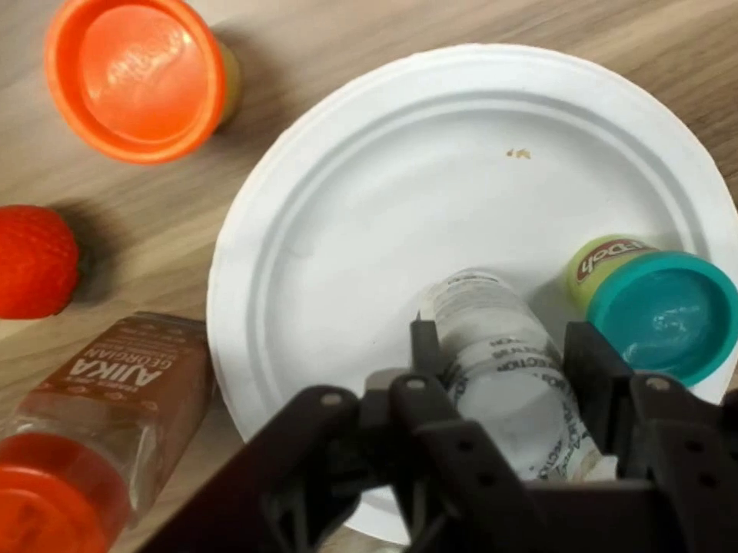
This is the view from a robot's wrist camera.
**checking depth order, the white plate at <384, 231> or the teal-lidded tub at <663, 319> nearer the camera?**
The teal-lidded tub

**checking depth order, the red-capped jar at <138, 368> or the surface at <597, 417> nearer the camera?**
The surface at <597, 417>

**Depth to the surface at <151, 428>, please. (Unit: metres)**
0.185 m

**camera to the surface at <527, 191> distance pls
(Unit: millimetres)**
227 mm

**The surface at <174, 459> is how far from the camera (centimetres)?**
20.8 cm

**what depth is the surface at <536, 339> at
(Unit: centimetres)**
16.2 cm

